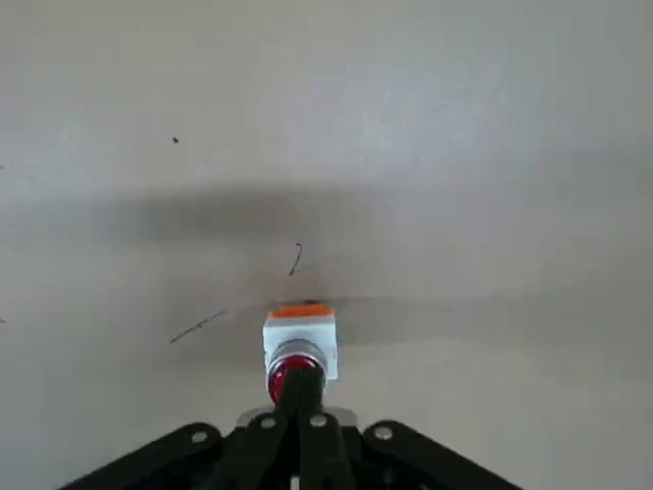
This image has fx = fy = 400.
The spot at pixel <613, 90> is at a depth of 22.2 centimeters.
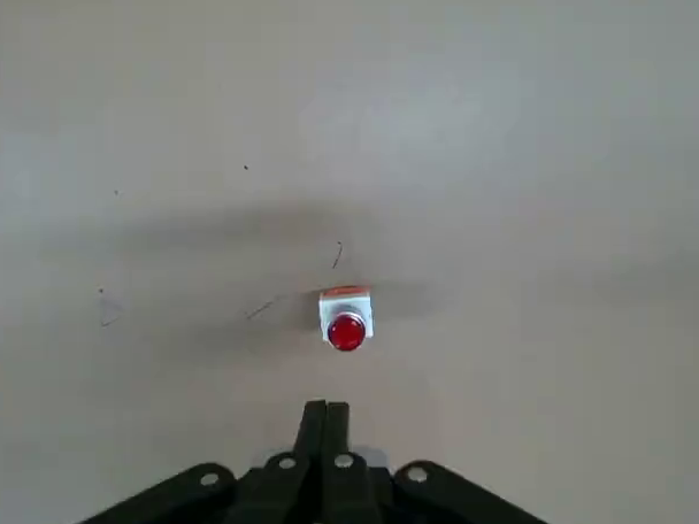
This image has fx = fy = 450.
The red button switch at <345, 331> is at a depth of 28.7 centimeters.
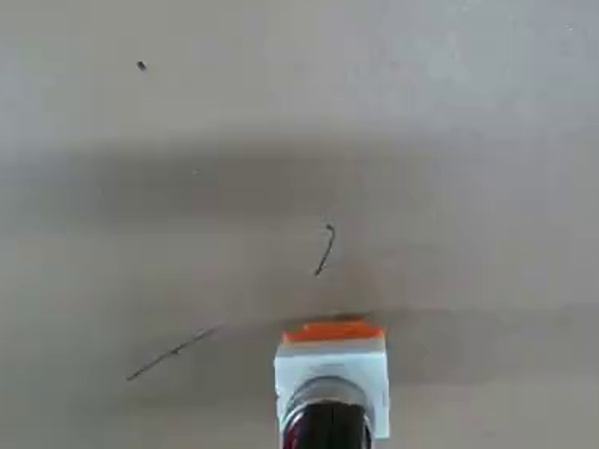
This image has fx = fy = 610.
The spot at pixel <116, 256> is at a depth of 24.8 centimeters.
